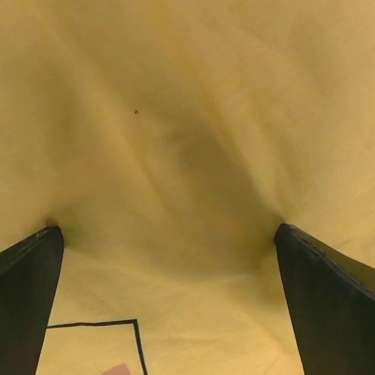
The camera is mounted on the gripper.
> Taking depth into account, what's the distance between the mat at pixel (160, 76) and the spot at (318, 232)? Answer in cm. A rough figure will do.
Approximately 8 cm.
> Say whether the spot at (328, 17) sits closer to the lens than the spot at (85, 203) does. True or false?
True.
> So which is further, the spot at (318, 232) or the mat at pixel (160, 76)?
The spot at (318, 232).
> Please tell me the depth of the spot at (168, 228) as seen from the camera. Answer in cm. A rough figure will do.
Approximately 15 cm.
